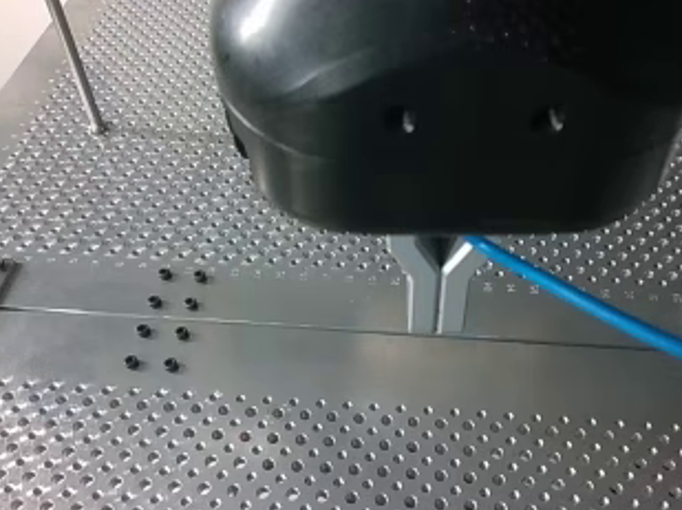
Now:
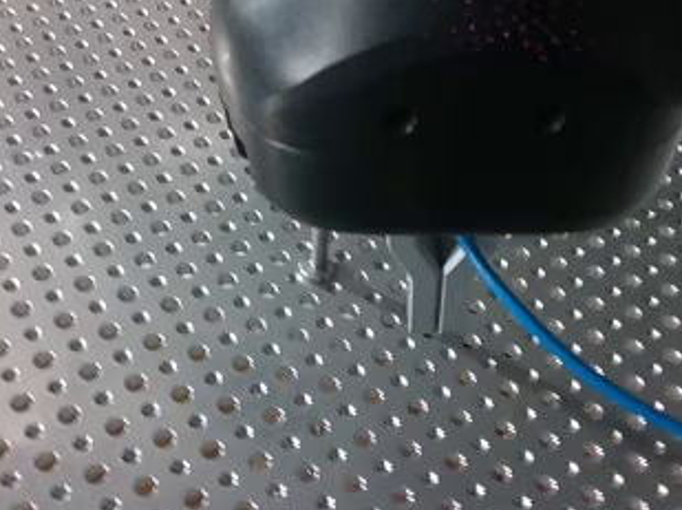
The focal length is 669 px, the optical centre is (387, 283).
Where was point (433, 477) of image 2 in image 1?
out of view
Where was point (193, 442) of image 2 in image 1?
out of view
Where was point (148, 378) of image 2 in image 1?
out of view
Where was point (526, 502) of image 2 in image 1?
out of view
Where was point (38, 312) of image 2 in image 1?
out of view
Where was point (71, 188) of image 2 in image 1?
out of view
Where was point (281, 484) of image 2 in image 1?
out of view
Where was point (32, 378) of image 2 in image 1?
out of view
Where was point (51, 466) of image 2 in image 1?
out of view
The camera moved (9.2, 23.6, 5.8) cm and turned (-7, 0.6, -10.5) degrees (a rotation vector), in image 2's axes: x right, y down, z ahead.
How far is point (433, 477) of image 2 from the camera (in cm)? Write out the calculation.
Match in image 1: out of view, so can't triangulate
Estimated depth ≈ 28.7 cm
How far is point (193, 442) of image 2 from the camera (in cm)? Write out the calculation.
Match in image 1: out of view, so can't triangulate
Estimated depth ≈ 27.9 cm
